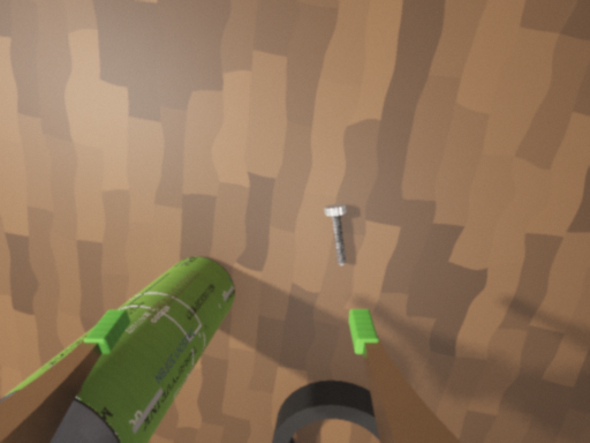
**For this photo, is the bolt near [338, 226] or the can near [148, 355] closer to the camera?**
The can, I think.

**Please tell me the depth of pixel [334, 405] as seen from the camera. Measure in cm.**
It's 21.7 cm away.

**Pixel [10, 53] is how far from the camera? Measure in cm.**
20.6 cm from the camera.

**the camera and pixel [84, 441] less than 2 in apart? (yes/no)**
No.

